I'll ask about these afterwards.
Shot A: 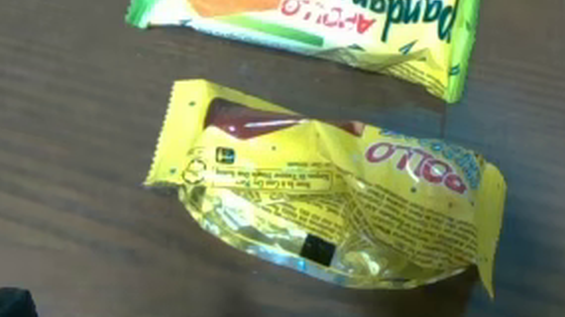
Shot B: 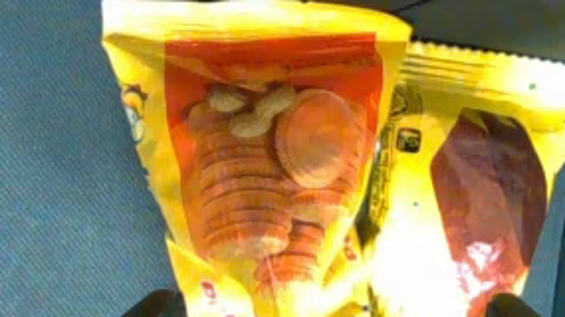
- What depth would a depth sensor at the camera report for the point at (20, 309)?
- 14.6 centimetres
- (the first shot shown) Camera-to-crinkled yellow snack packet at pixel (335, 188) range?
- 19.0 centimetres
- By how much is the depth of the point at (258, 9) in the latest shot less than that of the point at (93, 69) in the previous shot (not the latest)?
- 11.0 centimetres
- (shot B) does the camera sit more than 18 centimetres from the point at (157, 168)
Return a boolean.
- False
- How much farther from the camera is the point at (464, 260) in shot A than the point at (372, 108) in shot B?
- 5.5 centimetres
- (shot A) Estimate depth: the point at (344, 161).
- 18.6 centimetres
